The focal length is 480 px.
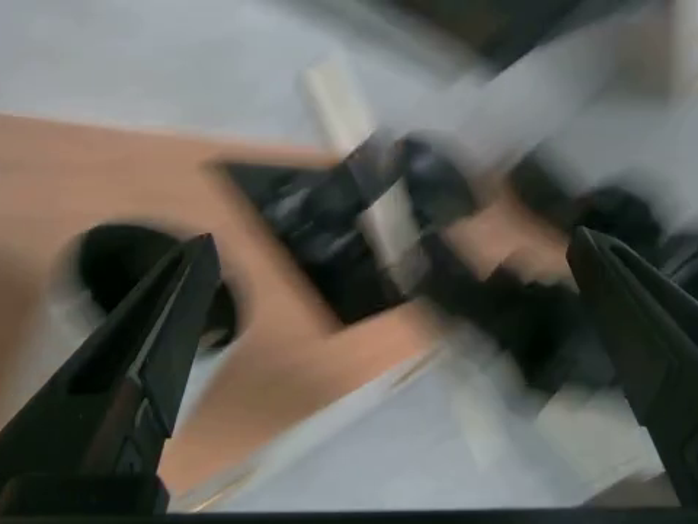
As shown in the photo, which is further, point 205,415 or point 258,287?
point 258,287

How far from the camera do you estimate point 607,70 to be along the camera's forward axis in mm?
1578

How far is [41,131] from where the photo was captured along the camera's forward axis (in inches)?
26.41

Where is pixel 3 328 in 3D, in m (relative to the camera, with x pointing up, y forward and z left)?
(-0.063, 0.457, 0.330)

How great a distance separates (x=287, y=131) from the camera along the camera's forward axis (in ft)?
3.73

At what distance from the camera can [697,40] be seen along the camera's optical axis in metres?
1.08

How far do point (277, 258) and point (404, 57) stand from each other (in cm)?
65.6

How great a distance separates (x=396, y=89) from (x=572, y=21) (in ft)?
1.42

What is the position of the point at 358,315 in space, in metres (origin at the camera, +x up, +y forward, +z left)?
(-0.095, 0.858, -0.016)

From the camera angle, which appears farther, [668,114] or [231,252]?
[668,114]

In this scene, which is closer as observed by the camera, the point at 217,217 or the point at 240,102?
the point at 217,217

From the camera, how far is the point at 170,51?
797mm

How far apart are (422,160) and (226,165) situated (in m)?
0.46

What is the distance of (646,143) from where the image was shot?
5.158ft

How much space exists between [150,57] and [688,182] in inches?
62.63

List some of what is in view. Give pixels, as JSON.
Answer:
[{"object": "pale spatula handle", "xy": [339, 108]}]

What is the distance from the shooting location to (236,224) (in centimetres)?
80.9

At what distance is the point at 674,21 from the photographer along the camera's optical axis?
0.95 m
